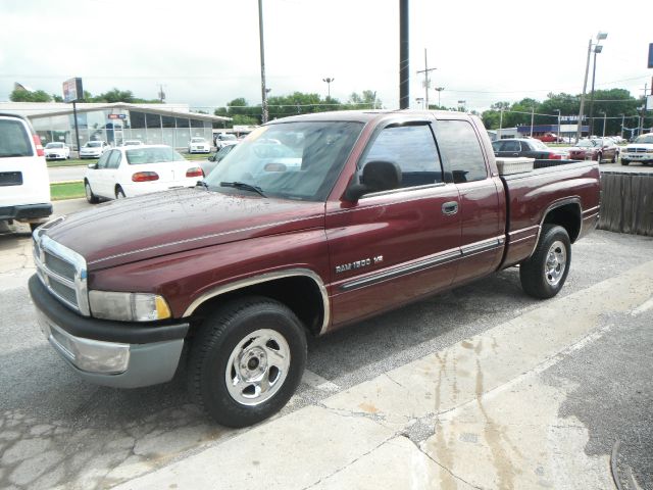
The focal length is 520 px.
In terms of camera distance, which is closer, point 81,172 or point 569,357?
point 569,357

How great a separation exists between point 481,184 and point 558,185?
1310 mm

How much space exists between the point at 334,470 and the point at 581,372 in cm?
216

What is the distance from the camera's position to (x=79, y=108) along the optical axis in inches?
2100

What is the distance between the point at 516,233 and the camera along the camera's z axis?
4805mm

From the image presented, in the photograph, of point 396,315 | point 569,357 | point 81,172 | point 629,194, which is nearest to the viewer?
point 569,357

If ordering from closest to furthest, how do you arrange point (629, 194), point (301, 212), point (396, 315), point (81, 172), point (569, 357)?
1. point (301, 212)
2. point (569, 357)
3. point (396, 315)
4. point (629, 194)
5. point (81, 172)

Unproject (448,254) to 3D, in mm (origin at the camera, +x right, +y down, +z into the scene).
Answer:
(966, 77, 4129)

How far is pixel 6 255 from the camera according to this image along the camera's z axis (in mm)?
7879

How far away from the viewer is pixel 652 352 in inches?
164

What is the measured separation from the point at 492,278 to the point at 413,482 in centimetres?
406

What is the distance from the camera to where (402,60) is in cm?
1212

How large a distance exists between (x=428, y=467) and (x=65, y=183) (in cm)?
2055

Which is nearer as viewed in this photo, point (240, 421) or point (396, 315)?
point (240, 421)

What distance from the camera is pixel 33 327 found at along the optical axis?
190 inches

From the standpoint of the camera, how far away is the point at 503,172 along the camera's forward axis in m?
4.95

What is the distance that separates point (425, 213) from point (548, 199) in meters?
1.88

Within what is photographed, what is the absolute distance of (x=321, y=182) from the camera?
3.50m

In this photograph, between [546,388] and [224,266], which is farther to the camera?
[546,388]

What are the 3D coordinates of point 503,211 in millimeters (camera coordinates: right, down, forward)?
(1576, -295, 4637)

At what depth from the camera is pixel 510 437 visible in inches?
118

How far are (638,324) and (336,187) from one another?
3.29m

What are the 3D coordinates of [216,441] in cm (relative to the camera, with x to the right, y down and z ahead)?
(-63, 113, 298)
